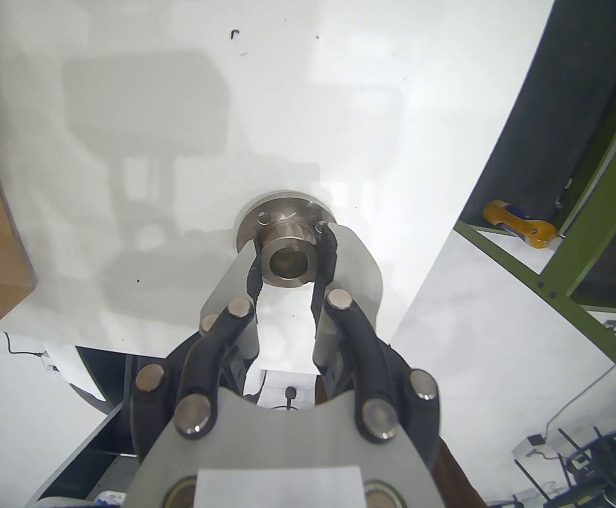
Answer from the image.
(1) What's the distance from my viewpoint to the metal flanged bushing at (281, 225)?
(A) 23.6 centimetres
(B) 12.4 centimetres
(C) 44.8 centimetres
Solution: B
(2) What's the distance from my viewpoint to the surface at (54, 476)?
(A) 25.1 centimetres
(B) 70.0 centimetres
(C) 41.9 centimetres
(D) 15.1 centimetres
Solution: C
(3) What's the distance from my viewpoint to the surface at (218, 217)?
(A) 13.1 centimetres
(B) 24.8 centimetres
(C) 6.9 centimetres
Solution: A
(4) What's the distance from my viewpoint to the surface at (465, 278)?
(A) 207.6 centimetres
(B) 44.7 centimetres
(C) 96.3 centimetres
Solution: C
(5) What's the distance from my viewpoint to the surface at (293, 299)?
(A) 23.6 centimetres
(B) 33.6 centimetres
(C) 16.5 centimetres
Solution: C
